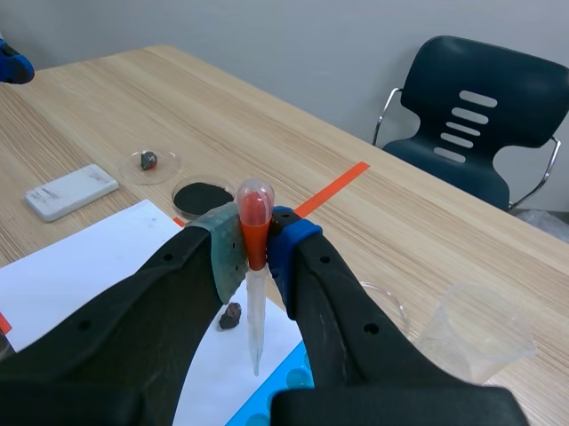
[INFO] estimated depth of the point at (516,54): 96cm
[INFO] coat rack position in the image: not in frame
